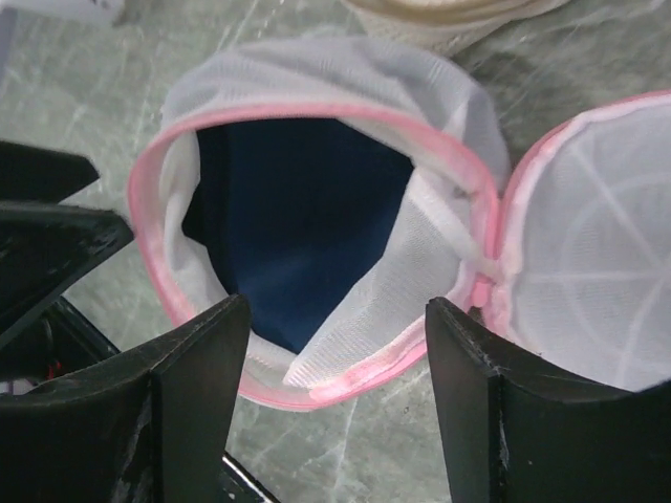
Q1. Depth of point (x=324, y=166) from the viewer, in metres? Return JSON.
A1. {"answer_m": 0.21}

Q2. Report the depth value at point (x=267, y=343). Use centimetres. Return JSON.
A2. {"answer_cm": 22}

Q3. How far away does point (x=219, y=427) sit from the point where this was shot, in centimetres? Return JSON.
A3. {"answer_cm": 12}

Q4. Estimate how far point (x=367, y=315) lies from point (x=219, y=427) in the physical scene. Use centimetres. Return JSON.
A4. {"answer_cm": 9}

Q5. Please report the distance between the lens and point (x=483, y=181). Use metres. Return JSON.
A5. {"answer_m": 0.19}

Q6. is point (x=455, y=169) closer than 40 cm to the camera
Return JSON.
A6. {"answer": true}

